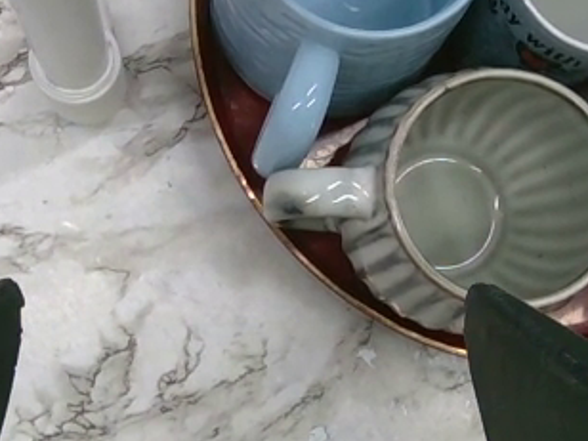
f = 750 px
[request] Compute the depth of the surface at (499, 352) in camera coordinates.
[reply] 12.8 centimeters
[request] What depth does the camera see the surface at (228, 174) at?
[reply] 32.5 centimeters
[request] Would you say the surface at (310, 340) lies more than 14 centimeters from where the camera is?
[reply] yes
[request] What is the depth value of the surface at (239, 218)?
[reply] 32.4 centimeters
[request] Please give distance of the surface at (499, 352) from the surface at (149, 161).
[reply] 22.1 centimeters
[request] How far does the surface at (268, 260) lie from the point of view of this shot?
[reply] 32.4 centimeters
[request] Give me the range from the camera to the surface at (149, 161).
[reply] 32.1 centimeters
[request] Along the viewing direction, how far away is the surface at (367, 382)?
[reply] 32.4 centimeters
